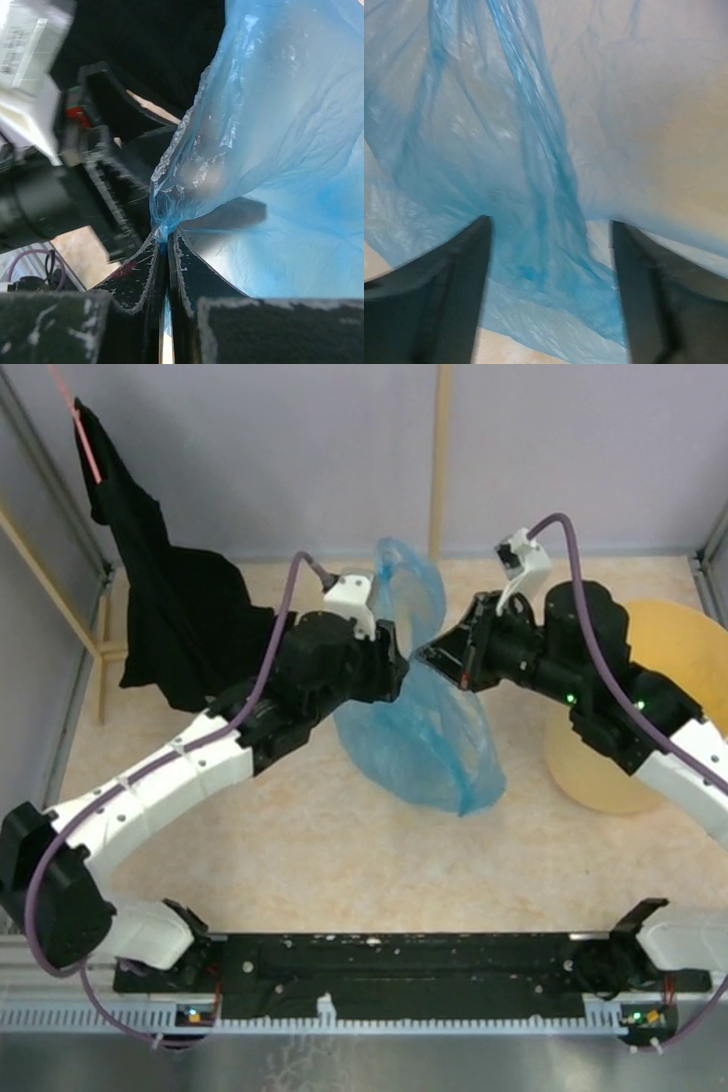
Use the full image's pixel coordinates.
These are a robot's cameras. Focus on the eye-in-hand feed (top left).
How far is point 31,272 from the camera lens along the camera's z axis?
69.6 cm

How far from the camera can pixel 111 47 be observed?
438 mm

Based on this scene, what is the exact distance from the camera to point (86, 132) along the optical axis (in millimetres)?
164

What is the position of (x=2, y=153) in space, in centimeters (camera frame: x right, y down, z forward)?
(-10.8, -1.7, 19.5)

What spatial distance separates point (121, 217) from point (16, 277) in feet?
2.22

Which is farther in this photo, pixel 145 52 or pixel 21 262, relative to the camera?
pixel 21 262

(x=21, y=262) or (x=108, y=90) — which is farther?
(x=21, y=262)

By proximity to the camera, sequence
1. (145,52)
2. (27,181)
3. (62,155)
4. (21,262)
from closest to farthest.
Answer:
(62,155), (27,181), (145,52), (21,262)

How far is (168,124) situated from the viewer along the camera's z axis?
0.23 metres

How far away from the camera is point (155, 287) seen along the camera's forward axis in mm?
84

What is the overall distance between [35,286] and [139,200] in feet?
1.52

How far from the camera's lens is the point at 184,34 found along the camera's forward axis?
582 millimetres

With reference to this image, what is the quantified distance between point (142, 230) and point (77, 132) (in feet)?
0.20

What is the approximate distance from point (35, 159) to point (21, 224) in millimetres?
37

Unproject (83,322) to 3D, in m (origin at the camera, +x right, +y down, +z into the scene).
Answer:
(-0.010, 0.014, 0.031)

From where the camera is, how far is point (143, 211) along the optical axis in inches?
6.67

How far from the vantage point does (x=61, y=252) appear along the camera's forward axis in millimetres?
680
